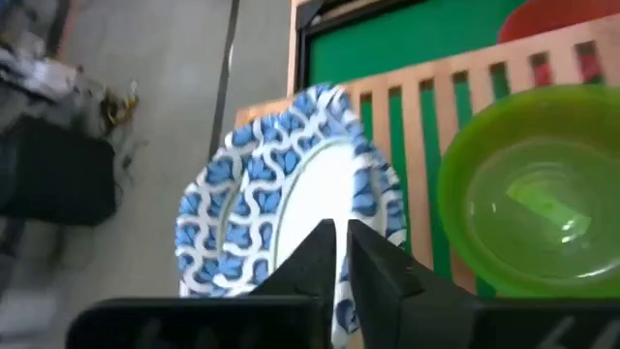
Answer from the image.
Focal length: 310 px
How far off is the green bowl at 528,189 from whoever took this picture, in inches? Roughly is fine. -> 8
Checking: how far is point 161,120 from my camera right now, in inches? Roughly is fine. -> 82
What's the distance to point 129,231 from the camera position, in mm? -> 1919
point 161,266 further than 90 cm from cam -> Yes.
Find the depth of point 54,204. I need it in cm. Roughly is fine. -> 180
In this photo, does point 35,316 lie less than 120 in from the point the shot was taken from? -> Yes.
